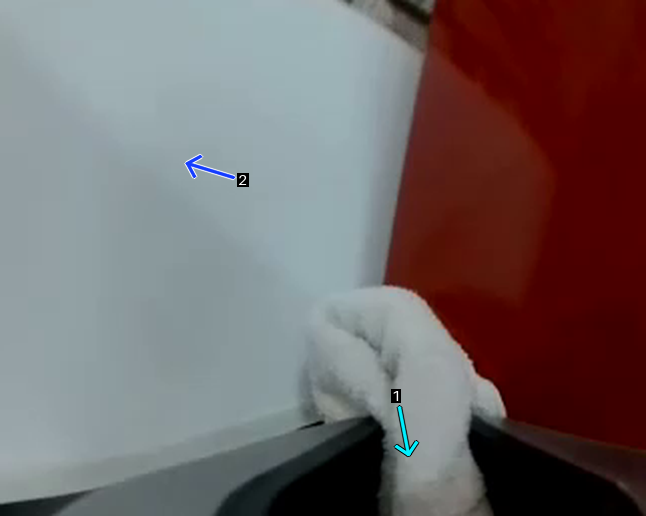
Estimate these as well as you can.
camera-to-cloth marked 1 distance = 3.0 in.
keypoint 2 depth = 5.7 in.
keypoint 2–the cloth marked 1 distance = 5.9 in.
